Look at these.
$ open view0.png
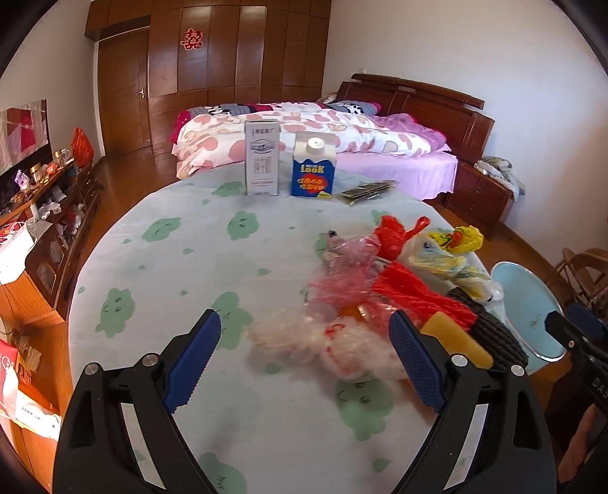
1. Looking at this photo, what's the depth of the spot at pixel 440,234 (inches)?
11
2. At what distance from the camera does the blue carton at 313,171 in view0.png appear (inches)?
15
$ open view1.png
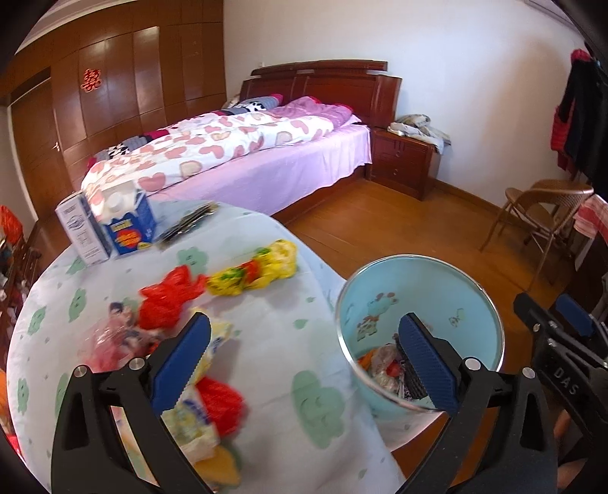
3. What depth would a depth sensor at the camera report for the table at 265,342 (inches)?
8
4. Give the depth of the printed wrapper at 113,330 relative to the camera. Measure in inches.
7
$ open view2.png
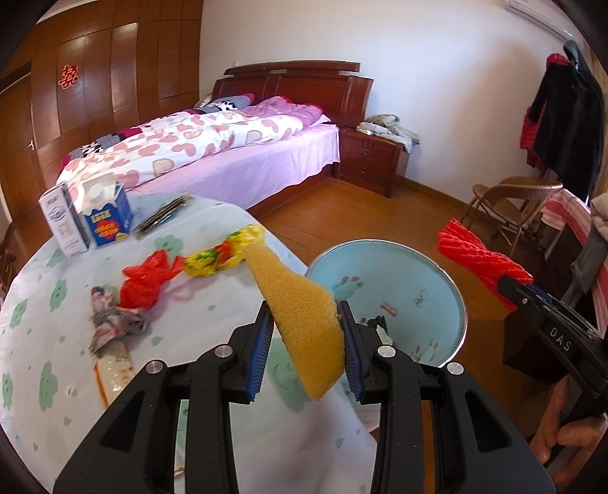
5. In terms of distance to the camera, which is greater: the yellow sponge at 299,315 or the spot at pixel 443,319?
spot at pixel 443,319
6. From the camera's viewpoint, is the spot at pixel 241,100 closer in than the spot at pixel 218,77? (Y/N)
Y
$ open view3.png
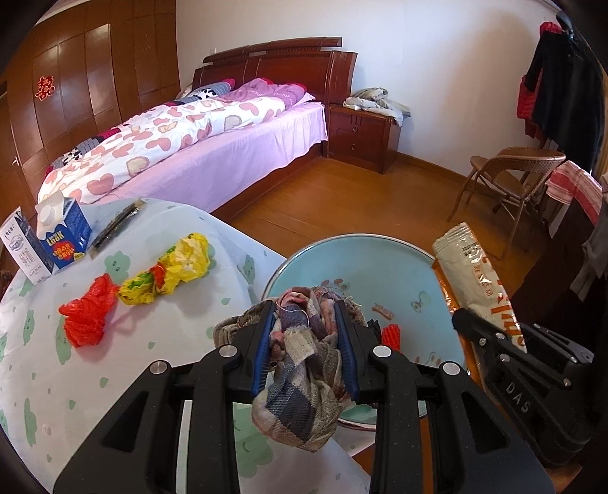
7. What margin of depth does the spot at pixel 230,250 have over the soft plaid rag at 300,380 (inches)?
8
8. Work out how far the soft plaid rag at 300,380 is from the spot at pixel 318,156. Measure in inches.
77
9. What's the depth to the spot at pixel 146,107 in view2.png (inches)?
90
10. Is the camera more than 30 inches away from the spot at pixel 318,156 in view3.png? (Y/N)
Y
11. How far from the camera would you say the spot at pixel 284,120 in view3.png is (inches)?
51
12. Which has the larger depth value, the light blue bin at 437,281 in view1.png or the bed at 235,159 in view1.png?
bed
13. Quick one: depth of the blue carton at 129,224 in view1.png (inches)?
12
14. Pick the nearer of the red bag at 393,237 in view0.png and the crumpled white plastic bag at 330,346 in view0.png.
crumpled white plastic bag
